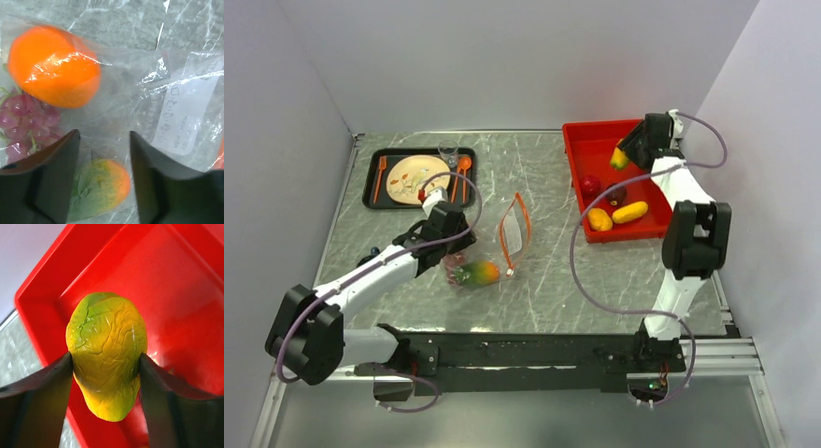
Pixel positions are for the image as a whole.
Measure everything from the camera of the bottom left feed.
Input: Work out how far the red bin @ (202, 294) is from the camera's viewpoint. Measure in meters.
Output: 0.248 m
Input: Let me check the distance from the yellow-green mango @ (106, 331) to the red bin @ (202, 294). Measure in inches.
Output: 7.2 in
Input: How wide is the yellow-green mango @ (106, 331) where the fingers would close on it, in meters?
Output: 0.053 m
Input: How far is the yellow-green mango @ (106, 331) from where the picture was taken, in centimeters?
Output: 12.5 cm
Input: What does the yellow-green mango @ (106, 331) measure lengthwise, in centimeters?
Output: 9.9 cm
